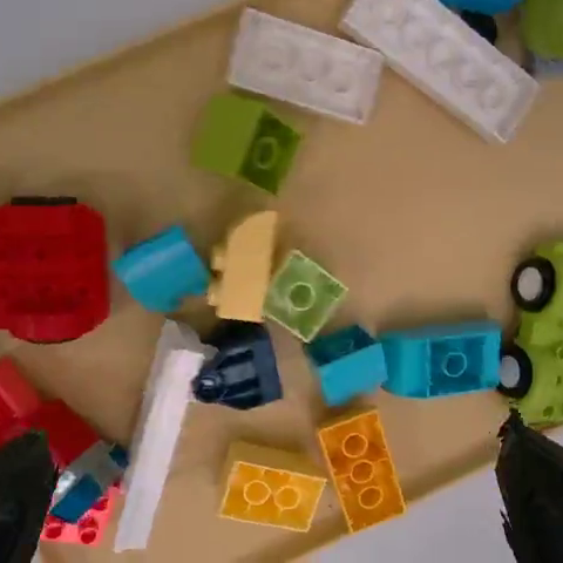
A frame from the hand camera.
| the yellow-orange block at (273, 487) → the orange block at (361, 468) length | 4.7 centimetres. |
| the orange block at (361, 468)_width | 3.1 centimetres. |
